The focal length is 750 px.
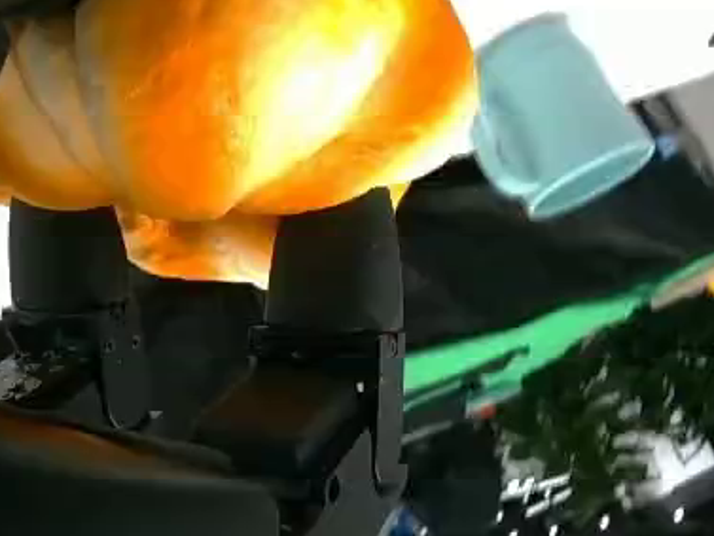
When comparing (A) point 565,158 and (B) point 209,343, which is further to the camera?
(B) point 209,343

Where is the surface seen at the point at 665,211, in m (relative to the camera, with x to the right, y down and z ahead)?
(0.418, -0.076, 1.052)

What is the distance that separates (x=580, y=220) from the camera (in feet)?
3.29

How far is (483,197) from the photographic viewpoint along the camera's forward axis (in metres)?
0.98

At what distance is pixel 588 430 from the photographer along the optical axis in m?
4.01

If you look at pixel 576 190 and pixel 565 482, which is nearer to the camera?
pixel 576 190

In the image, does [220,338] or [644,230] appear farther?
[644,230]

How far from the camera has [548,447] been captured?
4.11 meters

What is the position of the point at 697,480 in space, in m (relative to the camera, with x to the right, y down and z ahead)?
(1.705, 1.072, 3.818)

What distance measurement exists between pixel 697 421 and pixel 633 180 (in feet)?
10.16

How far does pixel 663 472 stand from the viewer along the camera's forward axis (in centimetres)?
388.2

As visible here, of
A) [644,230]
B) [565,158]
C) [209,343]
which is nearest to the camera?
[565,158]

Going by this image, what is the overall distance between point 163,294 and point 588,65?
55.5 centimetres

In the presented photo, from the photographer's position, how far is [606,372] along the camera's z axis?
397.0 cm

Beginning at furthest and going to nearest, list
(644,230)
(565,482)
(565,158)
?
(565,482) → (644,230) → (565,158)

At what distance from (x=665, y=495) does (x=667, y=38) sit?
385.4cm

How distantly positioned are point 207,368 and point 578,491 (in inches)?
144.51

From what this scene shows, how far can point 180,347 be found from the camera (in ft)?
2.69

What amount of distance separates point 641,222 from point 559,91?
0.65m

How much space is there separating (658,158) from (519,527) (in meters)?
3.23

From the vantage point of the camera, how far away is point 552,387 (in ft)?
13.53

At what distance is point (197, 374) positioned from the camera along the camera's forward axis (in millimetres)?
811

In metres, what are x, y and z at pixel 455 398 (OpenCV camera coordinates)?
(0.174, 0.236, 1.344)
